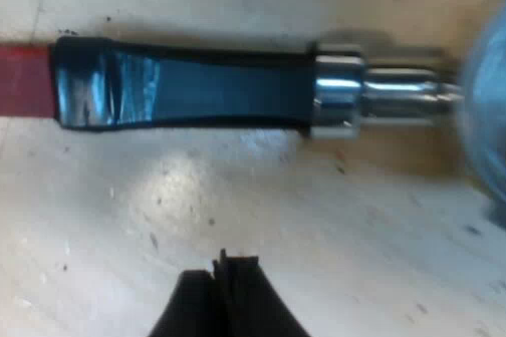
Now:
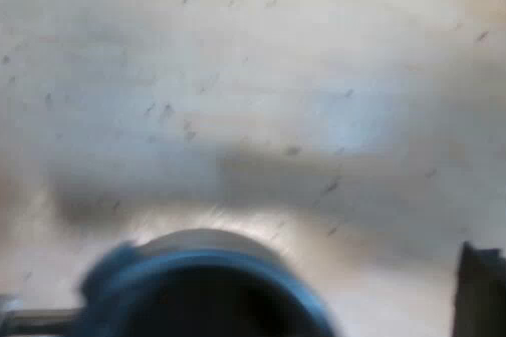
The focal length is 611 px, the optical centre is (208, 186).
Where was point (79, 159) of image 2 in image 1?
[179, 153]
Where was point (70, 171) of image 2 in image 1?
[161, 163]
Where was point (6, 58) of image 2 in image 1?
out of view
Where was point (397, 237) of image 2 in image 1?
out of view
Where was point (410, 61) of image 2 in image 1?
out of view
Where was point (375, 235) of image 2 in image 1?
out of view
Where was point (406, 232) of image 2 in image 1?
out of view
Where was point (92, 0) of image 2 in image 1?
out of view
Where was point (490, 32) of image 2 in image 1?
out of view
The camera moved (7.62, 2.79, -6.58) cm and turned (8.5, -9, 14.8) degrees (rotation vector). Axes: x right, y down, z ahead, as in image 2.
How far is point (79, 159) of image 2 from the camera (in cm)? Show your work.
Same point in image 1: (179, 153)
Lens distortion: small
Corrected for the turn = (179, 153) rotated by (-8.5, 9, -14.8) degrees = (279, 239)
Shift in x = 279 − 79 = 200 px
Pixels from centre = 279 − 208 = 71 px
Depth = (focal length × move right − pixels from centre × move ahead) ÷ shift = (611 × 7.62 − 71 × (-6.58)) ÷ 200 = (4655.82 − (-467.18)) ÷ 200 = 5123 ÷ 200 = 25.6 cm
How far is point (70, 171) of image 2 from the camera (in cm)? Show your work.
Same point in image 1: (161, 163)
Lens distortion: small
Corrected for the turn = (161, 163) rotated by (-8.5, 9, -14.8) degrees = (264, 254)
Shift in x = 264 − 70 = 194 px
Pixels from centre = 264 − 208 = 56 px
Depth = (focal length × move right − pixels from centre × move ahead) ÷ shift = (611 × 7.62 − 56 × (-6.58)) ÷ 194 = (4655.82 − (-368.48)) ÷ 194 = 5024.3 ÷ 194 = 25.9 cm
